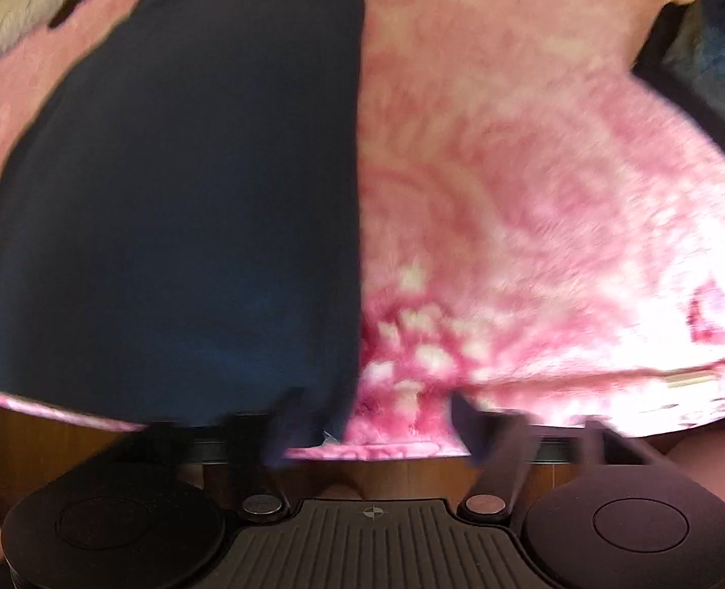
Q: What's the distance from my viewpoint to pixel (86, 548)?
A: about 3.8 centimetres
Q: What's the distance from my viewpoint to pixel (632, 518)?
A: about 4.6 centimetres
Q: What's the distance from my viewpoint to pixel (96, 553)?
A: about 3.8 centimetres
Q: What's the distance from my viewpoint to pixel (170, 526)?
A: about 4.9 centimetres
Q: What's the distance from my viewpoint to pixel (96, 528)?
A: about 4.4 centimetres
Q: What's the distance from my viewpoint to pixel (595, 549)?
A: about 4.2 centimetres
